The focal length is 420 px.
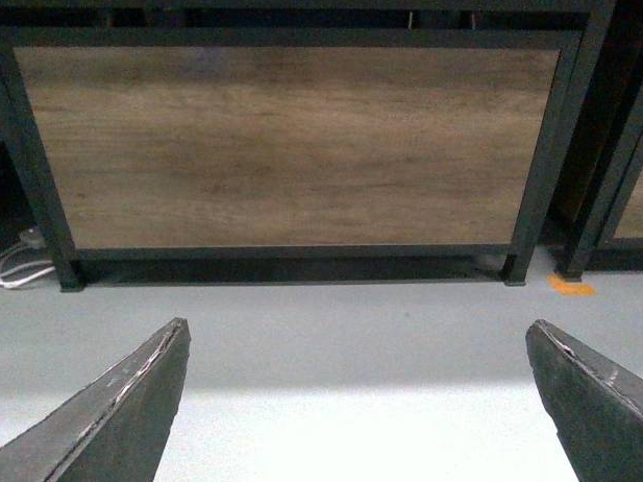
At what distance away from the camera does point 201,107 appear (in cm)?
73.7

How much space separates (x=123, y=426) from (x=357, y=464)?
2.052ft

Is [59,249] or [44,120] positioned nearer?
[44,120]

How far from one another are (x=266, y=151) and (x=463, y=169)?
15.19 inches

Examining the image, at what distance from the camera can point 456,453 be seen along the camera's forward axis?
62.4 cm

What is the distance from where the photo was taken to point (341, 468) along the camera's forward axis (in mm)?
607

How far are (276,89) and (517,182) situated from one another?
0.511 metres

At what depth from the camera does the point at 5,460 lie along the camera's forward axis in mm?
60

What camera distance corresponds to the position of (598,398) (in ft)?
0.253

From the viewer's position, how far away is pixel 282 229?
2.901 feet

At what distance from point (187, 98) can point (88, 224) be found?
1.154 feet

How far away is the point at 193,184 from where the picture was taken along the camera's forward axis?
2.690 ft

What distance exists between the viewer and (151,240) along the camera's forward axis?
88.9 centimetres

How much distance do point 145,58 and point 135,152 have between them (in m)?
0.169

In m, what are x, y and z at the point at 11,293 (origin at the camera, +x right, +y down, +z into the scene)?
(-0.724, 0.123, 0.961)

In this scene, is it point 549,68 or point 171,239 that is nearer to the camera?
point 549,68

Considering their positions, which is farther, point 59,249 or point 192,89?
point 59,249

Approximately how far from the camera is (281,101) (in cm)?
73.6

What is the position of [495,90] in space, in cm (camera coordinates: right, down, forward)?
(30.9, -26.8, 73.3)

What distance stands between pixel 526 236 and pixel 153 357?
38.46 inches

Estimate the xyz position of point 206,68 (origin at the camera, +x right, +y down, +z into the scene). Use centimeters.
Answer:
(-19.6, -29.5, 70.7)
